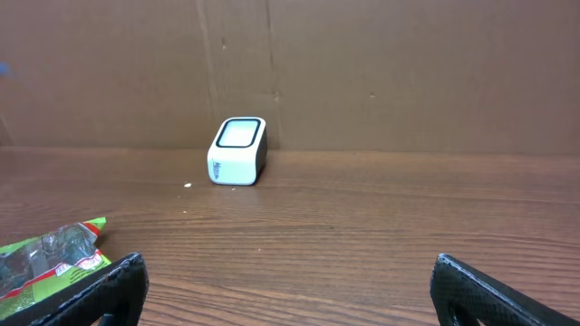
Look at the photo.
In this wrist-cam shot, is the white rounded-square plastic scanner seen at (238, 149) on the left or the right side of the fingers? Use a full sentence.
Answer: To center on the white rounded-square plastic scanner seen at (238, 149), the arm must translate left.
Along the gripper's pointing direction, how far is the fingertip plane from the white rounded-square plastic scanner seen at (238, 149)? Use a full sentence.
Answer: Counting only the direction the gripper points, the white rounded-square plastic scanner seen at (238, 149) is ahead of the jaw tips by 408mm.
